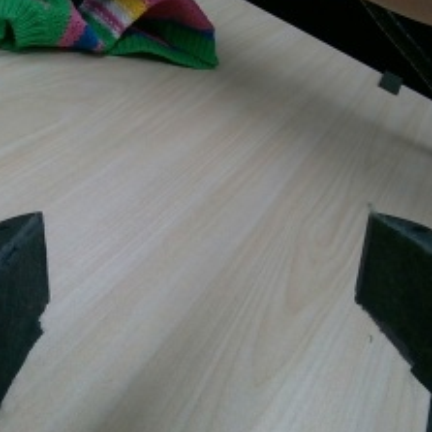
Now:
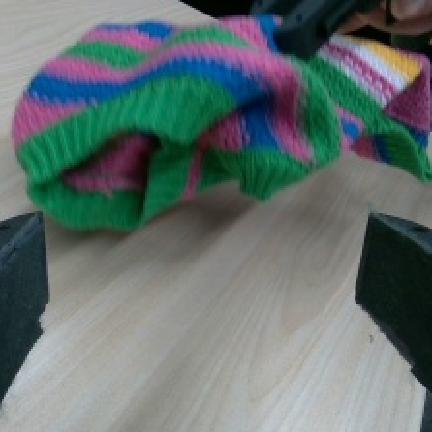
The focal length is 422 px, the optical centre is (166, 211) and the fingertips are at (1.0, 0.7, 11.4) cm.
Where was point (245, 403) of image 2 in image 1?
[248, 387]
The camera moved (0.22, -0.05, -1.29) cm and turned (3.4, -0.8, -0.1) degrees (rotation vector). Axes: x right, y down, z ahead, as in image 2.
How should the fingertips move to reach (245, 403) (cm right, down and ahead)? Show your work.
In image 1: (248, 387)
Lens distortion: small
Corrected for the turn = (248, 387) rotated by (-3.4, 0.8, 0.1) degrees = (256, 418)
Disparity in y = 418 − 403 = 15 px
Pixels from centre = 418 − 211 = 207 px
Depth = (focal length × move down − pixels from centre × move ahead) / disparity = (422 × (-0.05) − 207 × (-1.29)) / 15 = (-21.1 − (-267.03)) / 15 = 245.93 / 15 = 16.4 cm
Right of the camera = (x − centre x) × depth / focal length = (245 − 166) × 16.4 / 422 = 3.1 cm
Down from the camera = (y − centre y) × depth / focal length = (403 − 211) × 16.4 / 422 = 7.5 cm
Offset = (right, down, depth) − fingertips = (3.1, 7.5, 16.4) − (1.0, 0.7, 11.4) = (2.1, 6.8, 5.0) cm
Would closing now pinch that exact spot? no
